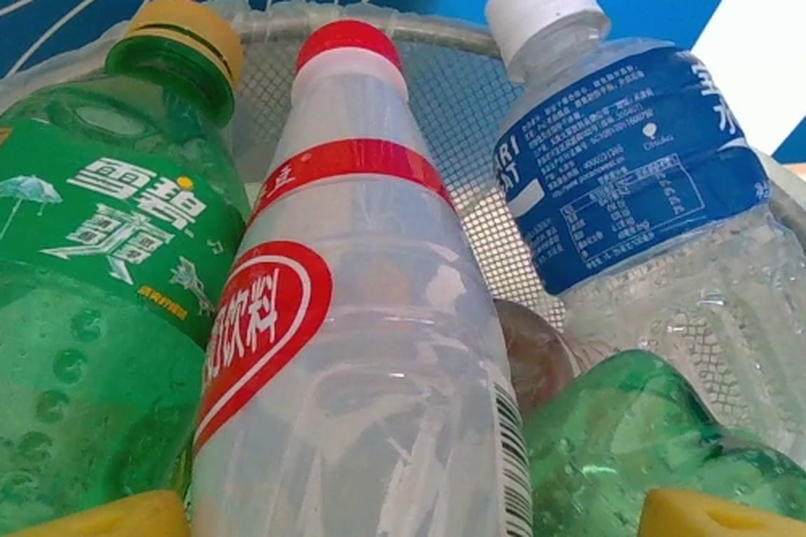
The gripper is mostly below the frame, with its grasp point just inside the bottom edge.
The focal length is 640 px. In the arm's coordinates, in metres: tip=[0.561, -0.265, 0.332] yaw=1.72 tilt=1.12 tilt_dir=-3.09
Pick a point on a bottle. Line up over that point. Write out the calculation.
Bottle: at (354, 453)
Spot straight below the gripper: (413, 524)
Gap right in the image ~ -0.011 m
Gap up in the image ~ 0.002 m
Image right, in the arm's axes = (cos(yaw), sin(yaw)) = (cos(1.72), sin(1.72)) = (-0.149, 0.989)
Image up, in the arm's axes = (-sin(yaw), cos(yaw)) = (-0.989, -0.149)
Move = gap right * image right + gap up * image up = -0.011 * (-0.149, 0.989) + 0.002 * (-0.989, -0.149) = (0.000, -0.011) m
Goal = tip + move = (0.561, -0.265) + (0.000, -0.011) = (0.561, -0.276) m
Distance to move = sqrt(0.000**2 + (-0.011)**2) = 0.011 m
Lined up before moving (within 0.02 m)? 0.011 < 0.02, so yes
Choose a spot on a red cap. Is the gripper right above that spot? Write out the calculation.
Red cap: at (346, 33)
Spot straight below the gripper: (413, 524)
Gap right in the image ~ -0.018 m
Gap up in the image ~ 0.099 m
Image right, in the arm's axes = (cos(yaw), sin(yaw)) = (cos(1.72), sin(1.72)) = (-0.149, 0.989)
Image up, in the arm's axes = (-sin(yaw), cos(yaw)) = (-0.989, -0.149)
Move = gap right * image right + gap up * image up = -0.018 * (-0.149, 0.989) + 0.099 * (-0.989, -0.149) = (-0.095, -0.033) m
Goal = tip + move = (0.561, -0.265) + (-0.095, -0.033) = (0.466, -0.298) m
Distance to move = sqrt((-0.095)**2 + (-0.033)**2) = 0.101 m
Lined up (within 0.02 m)? 0.101 >= 0.02, so no
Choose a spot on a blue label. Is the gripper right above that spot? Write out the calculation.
Blue label: at (633, 157)
Spot straight below the gripper: (413, 524)
Gap right in the image ~ 0.054 m
Gap up in the image ~ 0.087 m
Image right, in the arm's axes = (cos(yaw), sin(yaw)) = (cos(1.72), sin(1.72)) = (-0.149, 0.989)
Image up, in the arm's axes = (-sin(yaw), cos(yaw)) = (-0.989, -0.149)
Move = gap right * image right + gap up * image up = 0.054 * (-0.149, 0.989) + 0.087 * (-0.989, -0.149) = (-0.094, 0.040) m
Goal = tip + move = (0.561, -0.265) + (-0.094, 0.040) = (0.467, -0.225) m
Distance to move = sqrt((-0.094)**2 + 0.040**2) = 0.102 m
Lined up (within 0.02 m)? 0.102 >= 0.02, so no
